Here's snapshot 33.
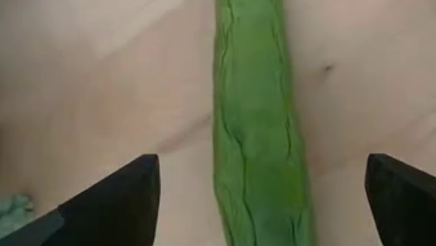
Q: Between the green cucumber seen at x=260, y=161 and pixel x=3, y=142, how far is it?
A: 0.132 m
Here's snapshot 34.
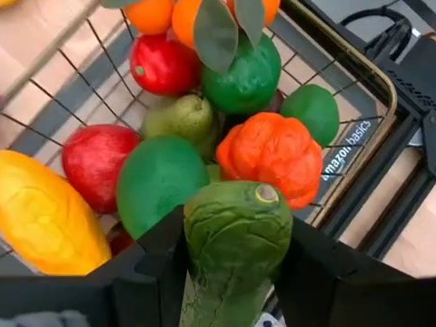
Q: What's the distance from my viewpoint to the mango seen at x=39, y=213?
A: 0.178 m
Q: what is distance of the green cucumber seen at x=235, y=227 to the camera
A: 0.075 m
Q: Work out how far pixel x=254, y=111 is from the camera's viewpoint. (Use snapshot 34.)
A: 0.237 m
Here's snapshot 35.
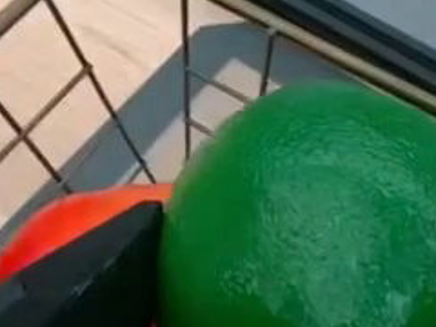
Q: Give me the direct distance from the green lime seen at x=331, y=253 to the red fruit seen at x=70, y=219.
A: 0.101 m
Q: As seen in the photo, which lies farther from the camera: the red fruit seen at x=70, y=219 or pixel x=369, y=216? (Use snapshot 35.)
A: The red fruit seen at x=70, y=219
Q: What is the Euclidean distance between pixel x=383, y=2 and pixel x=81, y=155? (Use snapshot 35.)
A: 1.269 m
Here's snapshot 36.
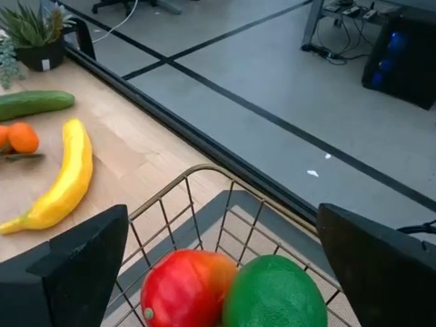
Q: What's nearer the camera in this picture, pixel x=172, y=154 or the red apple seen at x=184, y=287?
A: The red apple seen at x=184, y=287
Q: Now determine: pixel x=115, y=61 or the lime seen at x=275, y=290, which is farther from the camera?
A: Pixel x=115, y=61
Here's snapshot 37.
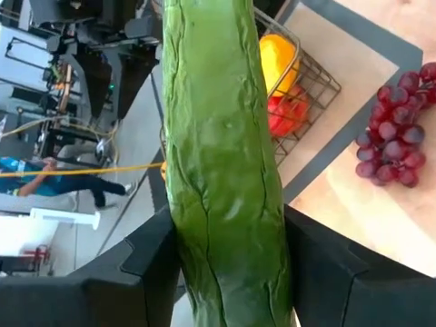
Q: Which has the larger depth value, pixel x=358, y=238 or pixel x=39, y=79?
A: Pixel x=39, y=79
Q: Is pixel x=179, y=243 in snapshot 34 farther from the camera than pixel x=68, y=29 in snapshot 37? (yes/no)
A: No
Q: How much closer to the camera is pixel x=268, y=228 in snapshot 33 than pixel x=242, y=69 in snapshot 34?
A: 0.066 m
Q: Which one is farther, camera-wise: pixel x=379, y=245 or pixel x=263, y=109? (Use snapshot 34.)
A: Pixel x=379, y=245
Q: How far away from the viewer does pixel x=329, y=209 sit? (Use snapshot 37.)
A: 0.378 m
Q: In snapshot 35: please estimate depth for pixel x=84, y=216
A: 0.164 m
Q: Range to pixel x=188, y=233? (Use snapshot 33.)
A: 0.186 m
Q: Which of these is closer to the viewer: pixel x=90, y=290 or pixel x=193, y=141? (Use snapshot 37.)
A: Pixel x=90, y=290
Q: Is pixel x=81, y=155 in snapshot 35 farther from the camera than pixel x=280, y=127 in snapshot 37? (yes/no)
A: No
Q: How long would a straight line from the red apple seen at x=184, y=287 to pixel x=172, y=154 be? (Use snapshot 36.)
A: 0.244 m
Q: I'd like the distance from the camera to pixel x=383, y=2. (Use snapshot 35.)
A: 1.387 m
